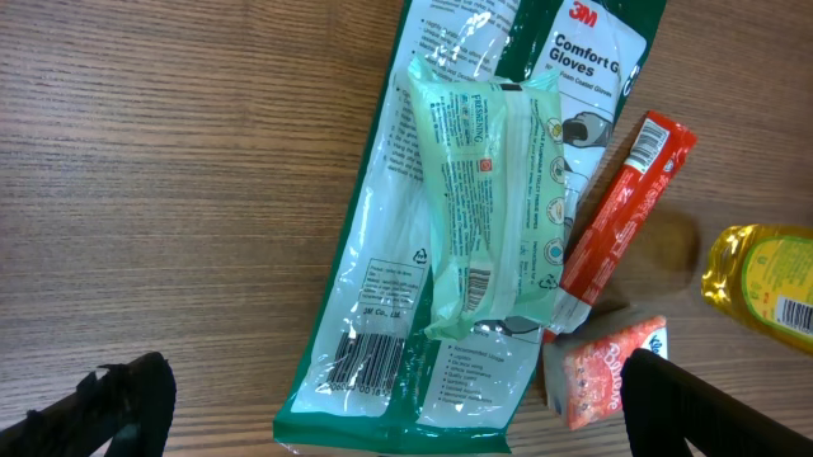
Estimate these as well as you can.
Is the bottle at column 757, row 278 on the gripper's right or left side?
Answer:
right
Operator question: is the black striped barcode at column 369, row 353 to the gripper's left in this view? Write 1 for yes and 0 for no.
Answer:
1
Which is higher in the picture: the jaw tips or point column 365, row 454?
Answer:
the jaw tips
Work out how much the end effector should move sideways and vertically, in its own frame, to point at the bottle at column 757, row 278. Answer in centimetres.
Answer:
19.3 cm to the right, then 5.1 cm down
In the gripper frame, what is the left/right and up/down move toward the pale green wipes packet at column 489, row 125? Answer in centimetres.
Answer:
3.6 cm to the right, then 3.4 cm up
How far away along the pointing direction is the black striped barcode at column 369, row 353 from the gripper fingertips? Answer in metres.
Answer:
0.087 m
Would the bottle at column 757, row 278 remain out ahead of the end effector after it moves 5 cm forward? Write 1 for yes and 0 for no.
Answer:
1
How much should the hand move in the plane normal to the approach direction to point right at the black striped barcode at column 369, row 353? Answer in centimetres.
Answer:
1.9 cm to the left, then 7.5 cm down
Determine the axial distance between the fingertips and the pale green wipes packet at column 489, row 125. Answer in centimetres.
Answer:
11.0 cm
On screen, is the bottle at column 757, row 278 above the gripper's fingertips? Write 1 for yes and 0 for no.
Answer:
1
